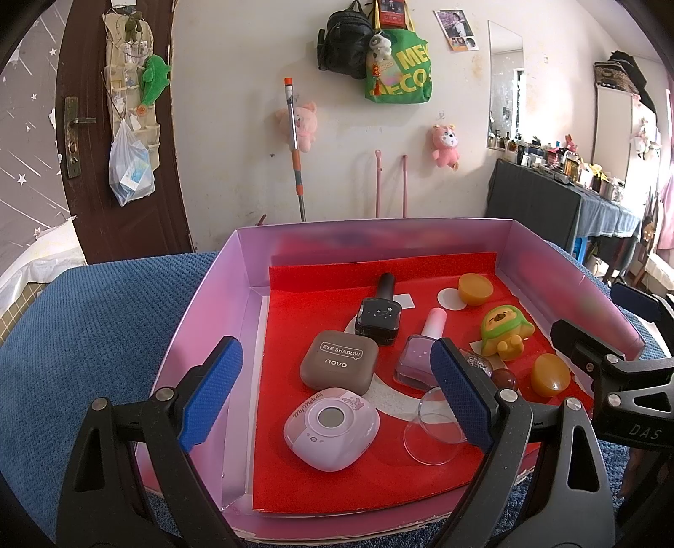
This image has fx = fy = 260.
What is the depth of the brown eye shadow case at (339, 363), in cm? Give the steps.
Physical size: about 4.7 cm
Edge pixels: (304, 356), (373, 370)
Apparent size = sqrt((373 - 304)^2 + (370 - 356)^2) = 70 px
Depth = focal length * physical size / apparent size = 260 * 4.7 / 70 = 17.5 cm
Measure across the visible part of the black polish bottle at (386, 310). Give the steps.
Physical size: about 3.3 cm
Edge pixels: (362, 301), (400, 315)
Apparent size = sqrt((400 - 362)^2 + (315 - 301)^2) = 40 px
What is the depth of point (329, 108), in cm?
106.4
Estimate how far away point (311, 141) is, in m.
1.091
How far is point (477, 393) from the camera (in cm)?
6.9
